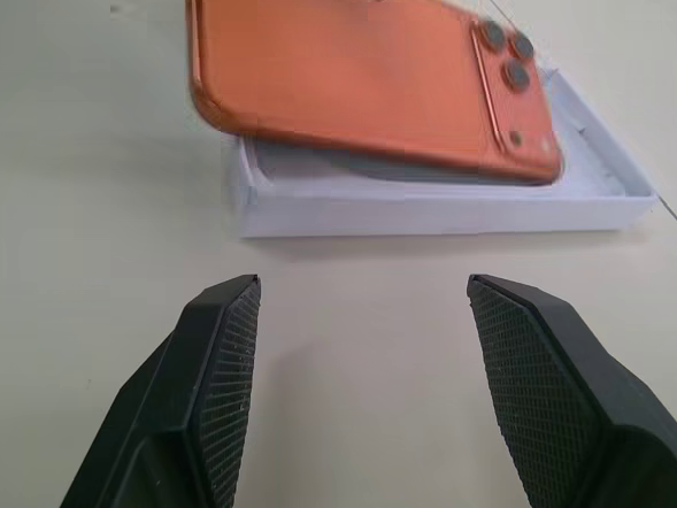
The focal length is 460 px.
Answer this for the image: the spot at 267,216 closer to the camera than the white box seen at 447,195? Yes.
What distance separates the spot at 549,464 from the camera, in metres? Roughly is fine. 0.07 m.
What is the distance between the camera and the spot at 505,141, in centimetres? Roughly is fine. 19 cm.
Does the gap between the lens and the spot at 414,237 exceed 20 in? No.
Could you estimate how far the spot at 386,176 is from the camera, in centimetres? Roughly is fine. 16 cm.
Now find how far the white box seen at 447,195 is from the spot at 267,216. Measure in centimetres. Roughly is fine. 7 cm.
